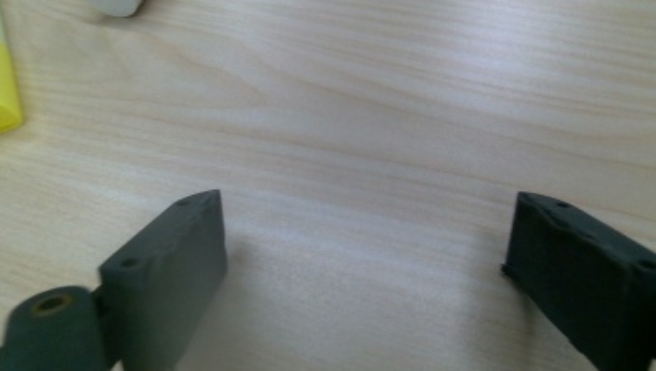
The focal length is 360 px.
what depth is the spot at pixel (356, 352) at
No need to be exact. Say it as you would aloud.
Ninety-one millimetres

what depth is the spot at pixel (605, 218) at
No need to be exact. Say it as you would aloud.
One hundred seven millimetres

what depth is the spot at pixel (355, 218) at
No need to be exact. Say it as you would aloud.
One hundred nine millimetres

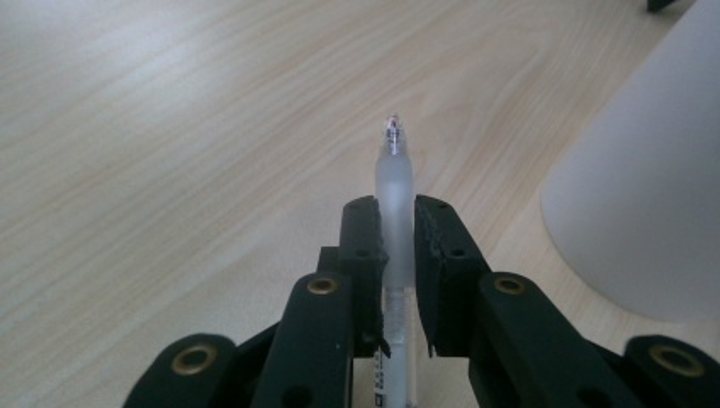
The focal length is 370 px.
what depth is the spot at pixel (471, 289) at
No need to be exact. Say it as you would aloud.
Seventy-six millimetres

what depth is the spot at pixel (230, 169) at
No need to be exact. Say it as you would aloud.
One hundred fifty-two millimetres

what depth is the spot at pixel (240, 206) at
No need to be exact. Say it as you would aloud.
One hundred forty-three millimetres

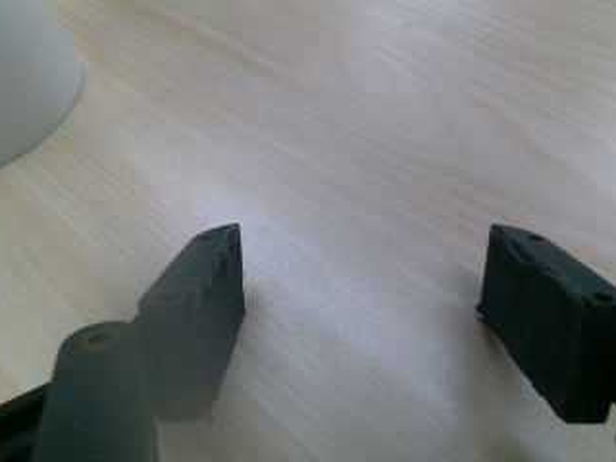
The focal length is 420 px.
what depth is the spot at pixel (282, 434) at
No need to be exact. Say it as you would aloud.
Ninety-three millimetres

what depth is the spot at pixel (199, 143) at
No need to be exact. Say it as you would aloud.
One hundred thirty-eight millimetres

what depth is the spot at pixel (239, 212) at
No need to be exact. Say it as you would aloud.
One hundred twenty-three millimetres

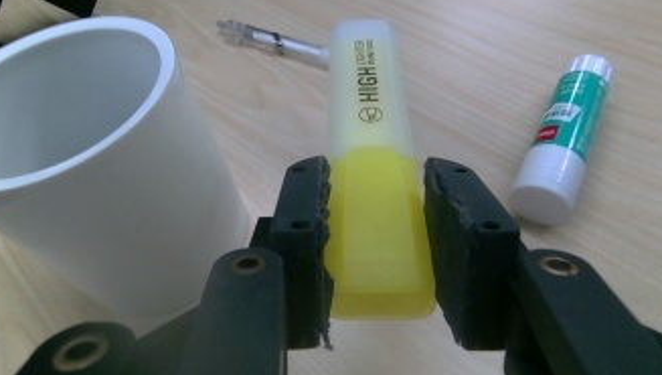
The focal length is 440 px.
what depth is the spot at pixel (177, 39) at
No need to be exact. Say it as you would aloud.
Three hundred thirty-two millimetres

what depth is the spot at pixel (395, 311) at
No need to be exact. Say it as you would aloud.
Ninety millimetres

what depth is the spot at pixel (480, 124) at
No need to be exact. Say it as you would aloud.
Two hundred thirty-six millimetres

